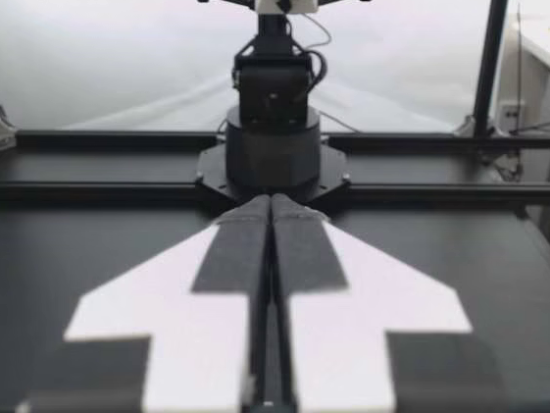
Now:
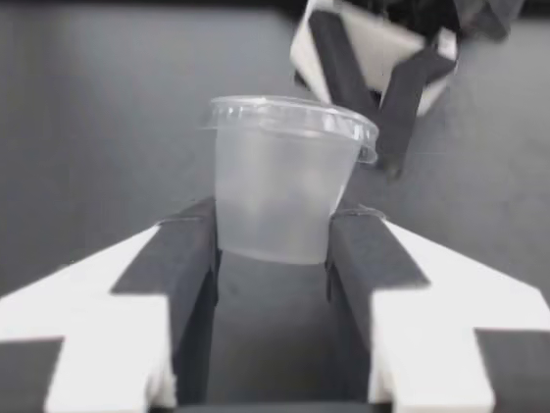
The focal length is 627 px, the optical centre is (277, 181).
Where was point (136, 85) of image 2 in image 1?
[108, 268]
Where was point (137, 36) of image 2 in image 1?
[103, 234]
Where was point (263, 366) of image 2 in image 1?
out of view
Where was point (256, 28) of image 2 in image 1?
[185, 226]
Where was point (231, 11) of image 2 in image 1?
[167, 213]
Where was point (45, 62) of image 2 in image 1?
[40, 254]
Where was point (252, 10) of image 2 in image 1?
[181, 212]
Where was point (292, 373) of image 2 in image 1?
out of view
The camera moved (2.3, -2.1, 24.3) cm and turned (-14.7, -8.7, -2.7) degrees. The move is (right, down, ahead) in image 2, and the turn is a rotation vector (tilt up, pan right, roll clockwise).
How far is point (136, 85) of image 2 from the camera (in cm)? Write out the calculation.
In image 1: (108, 268)
Lens distortion: small
With the camera's turn undone = (108, 268) rotated by (14.7, 8.7, 2.7) degrees = (207, 100)
Shift in x = 207 - 136 = 71 px
Pixels from centre = 207 - 277 = -70 px
Depth = (focal length * move right - pixels from centre * move ahead) / shift = (627 * 2.3 - (-70) * 24.3) / 71 = (1442.1 - (-1701)) / 71 = 3143.1 / 71 = 44.3 cm
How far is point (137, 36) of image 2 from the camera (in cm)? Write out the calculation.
In image 1: (103, 234)
Lens distortion: small
With the camera's turn undone = (103, 234) rotated by (14.7, 8.7, 2.7) degrees = (203, 67)
Shift in x = 203 - 137 = 66 px
Pixels from centre = 203 - 277 = -74 px
Depth = (focal length * move right - pixels from centre * move ahead) / shift = (627 * 2.3 - (-74) * 24.3) / 66 = (1442.1 - (-1798.2)) / 66 = 3240.3 / 66 = 49.1 cm
